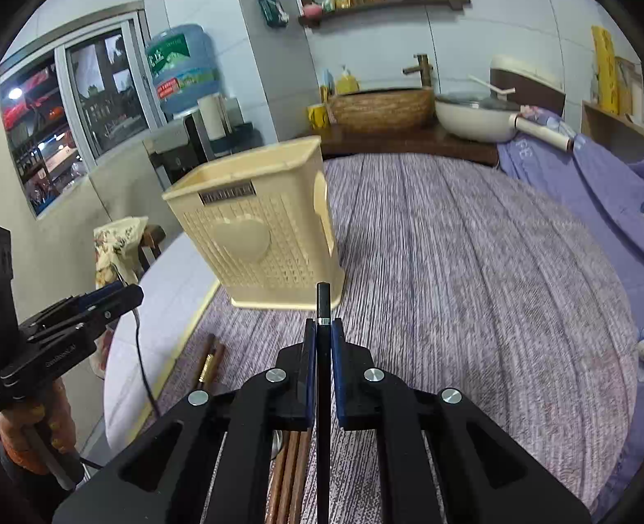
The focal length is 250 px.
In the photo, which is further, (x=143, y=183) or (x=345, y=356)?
(x=143, y=183)

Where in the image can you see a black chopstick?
(323, 301)

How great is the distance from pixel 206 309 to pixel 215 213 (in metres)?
0.154

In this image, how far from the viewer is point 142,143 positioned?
0.837 m

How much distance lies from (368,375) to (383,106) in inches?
30.28

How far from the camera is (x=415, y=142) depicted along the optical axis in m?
0.629

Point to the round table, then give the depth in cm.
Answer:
[465,262], 26.1 cm

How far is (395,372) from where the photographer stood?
0.190 metres

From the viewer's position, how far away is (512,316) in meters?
0.192

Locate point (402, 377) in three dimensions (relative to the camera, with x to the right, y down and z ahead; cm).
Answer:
(6.6, 9.4, 18.5)

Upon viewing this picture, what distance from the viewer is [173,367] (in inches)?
9.16

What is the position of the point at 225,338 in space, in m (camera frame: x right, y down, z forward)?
(-0.106, 0.084, 0.255)

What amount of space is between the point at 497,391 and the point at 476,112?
25.62 inches

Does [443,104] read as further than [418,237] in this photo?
Yes

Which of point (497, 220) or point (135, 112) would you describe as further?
point (135, 112)

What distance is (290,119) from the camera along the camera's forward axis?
3.124 feet

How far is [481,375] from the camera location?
0.163m

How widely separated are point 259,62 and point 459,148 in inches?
30.79

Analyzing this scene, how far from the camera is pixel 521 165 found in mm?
479
